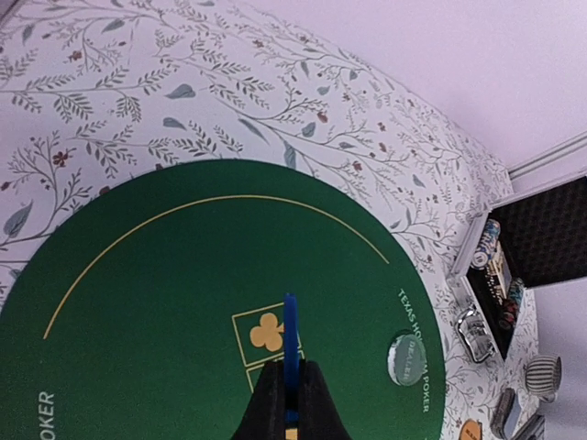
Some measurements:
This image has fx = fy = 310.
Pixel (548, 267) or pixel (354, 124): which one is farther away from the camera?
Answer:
Pixel (548, 267)
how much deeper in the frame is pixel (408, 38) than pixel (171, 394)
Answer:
239 millimeters
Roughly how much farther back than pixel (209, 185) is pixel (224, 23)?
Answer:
76 millimeters
